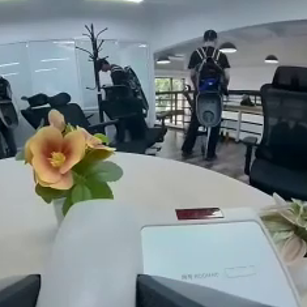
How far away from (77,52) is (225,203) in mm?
4888

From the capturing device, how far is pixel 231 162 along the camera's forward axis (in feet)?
9.390

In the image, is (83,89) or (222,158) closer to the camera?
(222,158)

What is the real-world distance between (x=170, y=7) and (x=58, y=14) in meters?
2.635

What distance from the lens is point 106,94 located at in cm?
198.5

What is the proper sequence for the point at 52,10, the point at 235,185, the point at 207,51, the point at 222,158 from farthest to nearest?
the point at 52,10
the point at 222,158
the point at 207,51
the point at 235,185

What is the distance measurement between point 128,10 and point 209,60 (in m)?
3.533

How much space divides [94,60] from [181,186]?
2075 mm

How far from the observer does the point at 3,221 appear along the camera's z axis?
231mm

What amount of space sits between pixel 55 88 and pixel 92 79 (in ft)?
3.024

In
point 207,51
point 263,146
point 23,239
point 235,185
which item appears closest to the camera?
point 23,239

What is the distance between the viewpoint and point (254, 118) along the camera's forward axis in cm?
388.0

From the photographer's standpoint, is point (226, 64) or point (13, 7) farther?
point (13, 7)

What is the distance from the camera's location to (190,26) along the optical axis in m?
4.309

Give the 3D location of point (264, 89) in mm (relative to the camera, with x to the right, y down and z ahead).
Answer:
(828, -472, 1449)

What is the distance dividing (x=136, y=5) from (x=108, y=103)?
4.303 m

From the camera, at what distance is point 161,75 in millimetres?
5927

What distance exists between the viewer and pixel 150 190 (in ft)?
1.219

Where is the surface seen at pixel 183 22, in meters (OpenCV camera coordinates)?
(0.827, -3.004, 4.397)

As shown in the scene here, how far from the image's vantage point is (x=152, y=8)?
4.950m

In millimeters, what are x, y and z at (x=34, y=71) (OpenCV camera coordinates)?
(-2452, -1900, 3673)

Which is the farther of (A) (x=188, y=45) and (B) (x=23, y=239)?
(A) (x=188, y=45)

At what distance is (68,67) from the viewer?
4124mm
